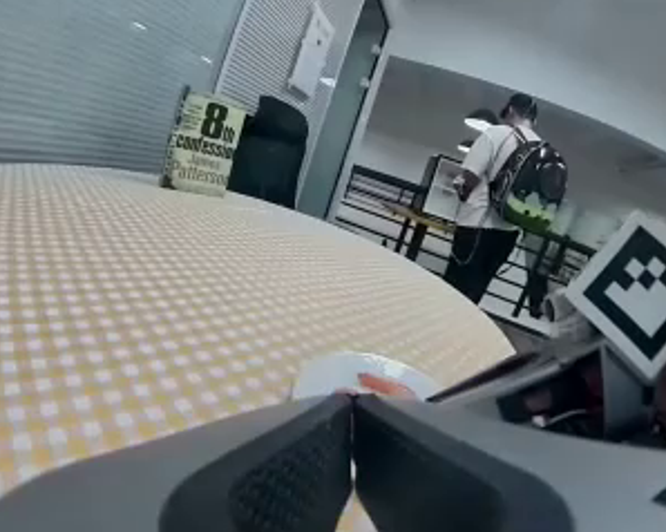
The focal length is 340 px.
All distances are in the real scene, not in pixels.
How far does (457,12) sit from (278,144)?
2444 millimetres

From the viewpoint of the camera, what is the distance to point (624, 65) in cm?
209.1

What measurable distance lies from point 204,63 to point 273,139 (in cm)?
43.5

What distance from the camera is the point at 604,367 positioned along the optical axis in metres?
0.138

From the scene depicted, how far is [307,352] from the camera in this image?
0.313 meters

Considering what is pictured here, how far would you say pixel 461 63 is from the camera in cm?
254.3

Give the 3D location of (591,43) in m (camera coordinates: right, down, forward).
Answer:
(2.288, -1.909, 2.144)

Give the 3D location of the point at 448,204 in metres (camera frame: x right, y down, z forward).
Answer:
(0.837, -0.439, 2.340)

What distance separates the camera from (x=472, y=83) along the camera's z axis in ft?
8.907

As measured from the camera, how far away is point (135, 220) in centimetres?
48.7

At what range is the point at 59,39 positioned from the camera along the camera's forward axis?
1.807 ft

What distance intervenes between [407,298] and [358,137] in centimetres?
267.8

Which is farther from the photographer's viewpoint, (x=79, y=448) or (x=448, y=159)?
(x=448, y=159)

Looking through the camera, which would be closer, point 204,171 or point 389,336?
point 389,336

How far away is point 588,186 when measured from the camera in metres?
3.231

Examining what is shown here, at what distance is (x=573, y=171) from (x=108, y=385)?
4.355 metres

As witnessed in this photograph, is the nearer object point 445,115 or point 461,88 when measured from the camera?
point 461,88

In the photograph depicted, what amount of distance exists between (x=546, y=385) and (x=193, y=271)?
37.1 cm

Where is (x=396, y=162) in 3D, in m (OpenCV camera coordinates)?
(0.739, -1.199, 3.730)

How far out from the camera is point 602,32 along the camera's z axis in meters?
2.076

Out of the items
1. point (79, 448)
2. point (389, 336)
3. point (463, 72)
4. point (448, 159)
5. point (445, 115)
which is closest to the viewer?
point (79, 448)

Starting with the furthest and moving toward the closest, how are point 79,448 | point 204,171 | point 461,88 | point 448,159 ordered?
point 461,88 > point 448,159 > point 204,171 > point 79,448

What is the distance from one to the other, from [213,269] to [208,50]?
99.5cm
